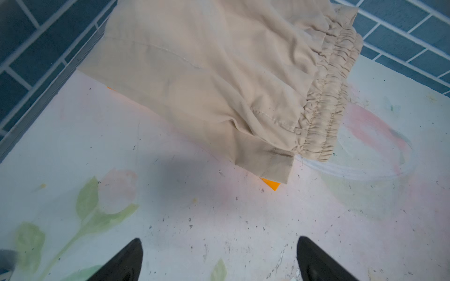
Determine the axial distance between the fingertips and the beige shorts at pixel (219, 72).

13.4 centimeters.

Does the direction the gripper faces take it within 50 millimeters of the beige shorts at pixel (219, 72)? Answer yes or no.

No.

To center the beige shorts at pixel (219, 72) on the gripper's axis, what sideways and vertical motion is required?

0.2 centimeters right, 8.2 centimeters up.

